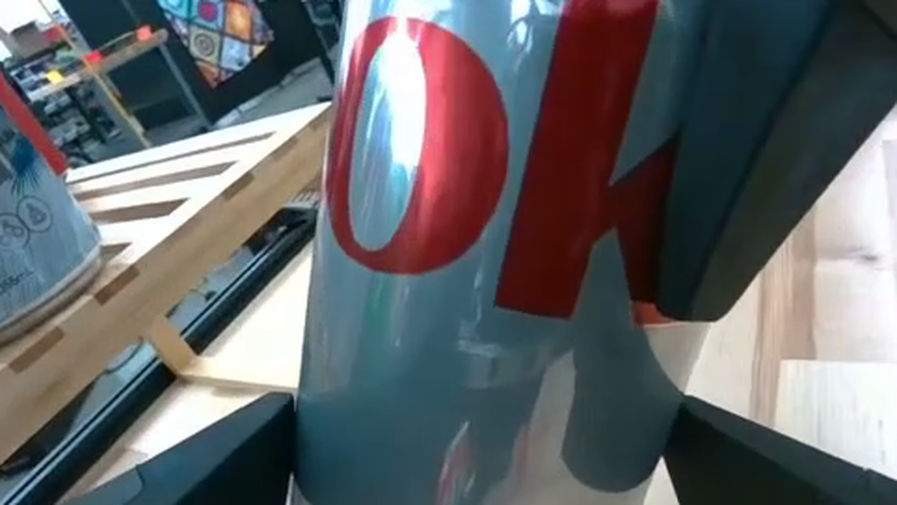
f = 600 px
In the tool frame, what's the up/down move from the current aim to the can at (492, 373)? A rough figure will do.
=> Up: 0.02 m.
